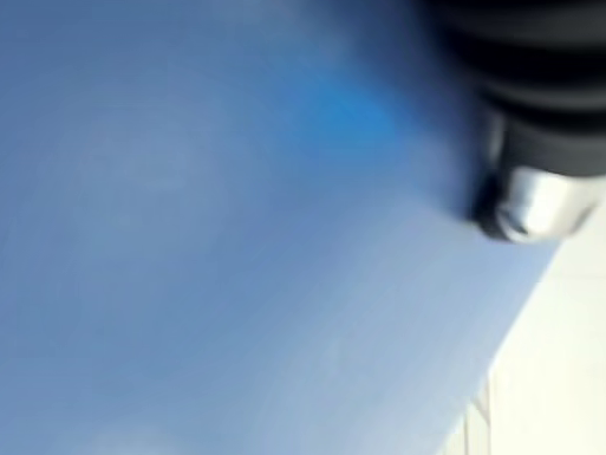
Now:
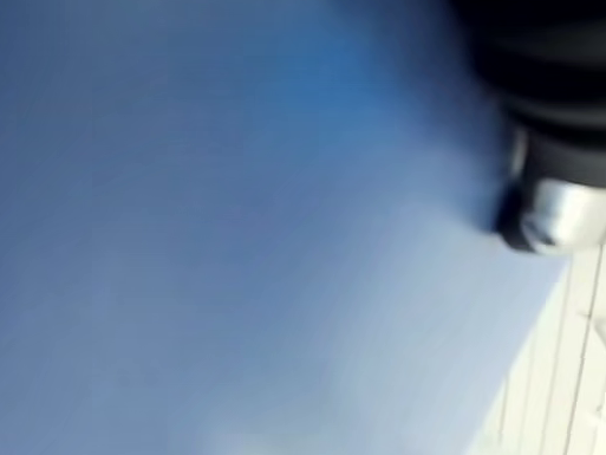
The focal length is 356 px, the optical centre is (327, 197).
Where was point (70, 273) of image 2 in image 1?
out of view
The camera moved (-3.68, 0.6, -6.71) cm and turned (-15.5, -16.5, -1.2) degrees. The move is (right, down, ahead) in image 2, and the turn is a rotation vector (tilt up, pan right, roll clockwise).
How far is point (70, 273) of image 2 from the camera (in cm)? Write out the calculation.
In image 1: out of view, so can't triangulate
Depth by eye ≈ 7.4 cm
